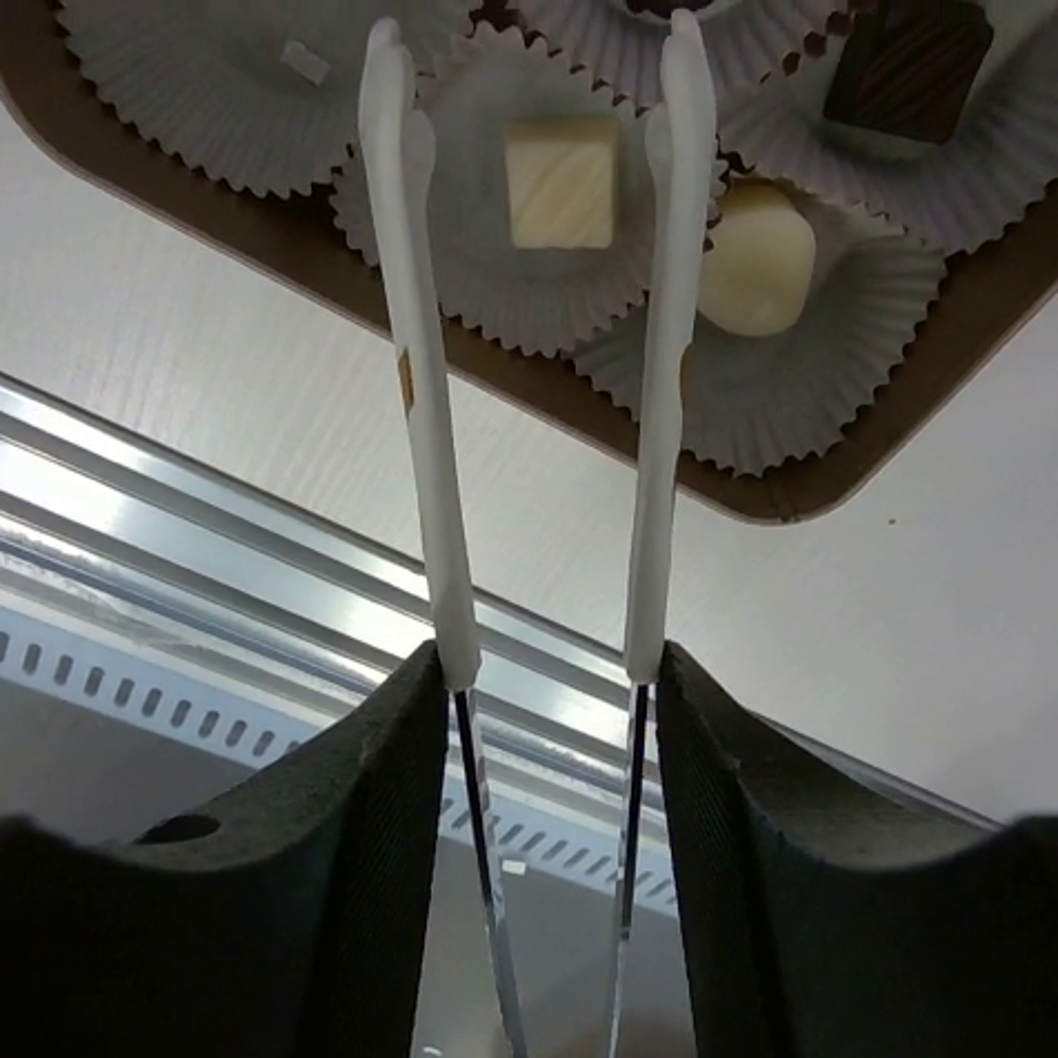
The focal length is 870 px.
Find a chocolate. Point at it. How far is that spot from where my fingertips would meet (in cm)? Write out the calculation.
Where the fingertips would meet: pixel (550, 658), depth ≈ 14.9 cm
Chocolate: pixel (912, 56), depth ≈ 17.2 cm
Ahead = object depth - fingertip depth = 17.2 - 14.9 = 2.3 cm
Right of the fingertips ≈ 7.2 cm
Down from the fingertips ≈ -11.7 cm
Straight-line distance = sqrt(ahead^2 + right^2 + down^2) = sqrt(2.3^2 + 7.2^2 + (-11.7)^2) = 13.9 cm
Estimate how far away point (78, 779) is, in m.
0.353
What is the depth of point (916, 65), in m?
0.173
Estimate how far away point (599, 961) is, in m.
0.435
